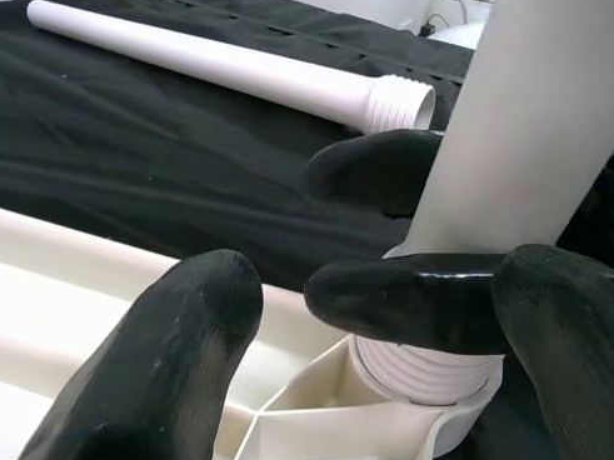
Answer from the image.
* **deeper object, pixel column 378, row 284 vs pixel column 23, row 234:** pixel column 23, row 234
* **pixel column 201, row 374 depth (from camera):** 2.7 inches
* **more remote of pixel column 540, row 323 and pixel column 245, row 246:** pixel column 245, row 246
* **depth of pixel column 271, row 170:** 12.6 inches
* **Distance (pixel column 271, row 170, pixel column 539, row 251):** 9.5 inches
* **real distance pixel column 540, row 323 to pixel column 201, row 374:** 2.1 inches
